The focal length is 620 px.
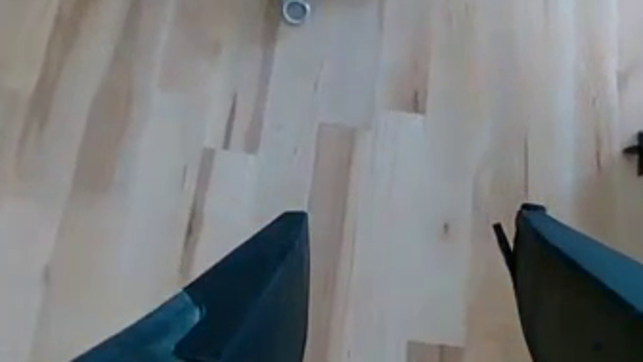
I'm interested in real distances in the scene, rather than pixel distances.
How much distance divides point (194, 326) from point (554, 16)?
55.2 centimetres

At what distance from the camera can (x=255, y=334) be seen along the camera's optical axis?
2.83 inches

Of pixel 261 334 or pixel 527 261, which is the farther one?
pixel 527 261

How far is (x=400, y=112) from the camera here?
0.509 m

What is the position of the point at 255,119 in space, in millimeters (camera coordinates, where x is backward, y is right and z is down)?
(-495, -52, -49)

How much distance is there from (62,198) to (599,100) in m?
0.449

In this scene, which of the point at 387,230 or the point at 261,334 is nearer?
the point at 261,334

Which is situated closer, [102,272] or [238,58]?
[102,272]

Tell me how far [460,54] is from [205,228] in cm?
25.8

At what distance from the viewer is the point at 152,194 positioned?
0.475 metres

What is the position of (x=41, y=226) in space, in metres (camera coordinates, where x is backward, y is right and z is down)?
(-0.462, -0.202, 0.032)

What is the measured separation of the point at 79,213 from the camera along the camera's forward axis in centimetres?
46.7

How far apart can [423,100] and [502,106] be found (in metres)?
0.069

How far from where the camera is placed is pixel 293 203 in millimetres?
484

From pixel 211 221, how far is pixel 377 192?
0.428 ft

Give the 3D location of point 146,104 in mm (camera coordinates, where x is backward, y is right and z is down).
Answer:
(-489, -136, -61)

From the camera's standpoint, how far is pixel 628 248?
0.505m

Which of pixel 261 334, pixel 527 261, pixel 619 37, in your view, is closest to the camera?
pixel 261 334

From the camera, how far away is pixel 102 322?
17.86 inches

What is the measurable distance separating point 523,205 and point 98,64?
14.14 inches

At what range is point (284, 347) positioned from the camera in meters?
0.087

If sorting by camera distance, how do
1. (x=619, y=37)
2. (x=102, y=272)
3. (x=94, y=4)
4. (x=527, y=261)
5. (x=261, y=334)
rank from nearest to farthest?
(x=261, y=334)
(x=527, y=261)
(x=102, y=272)
(x=94, y=4)
(x=619, y=37)

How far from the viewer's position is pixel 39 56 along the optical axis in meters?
0.488
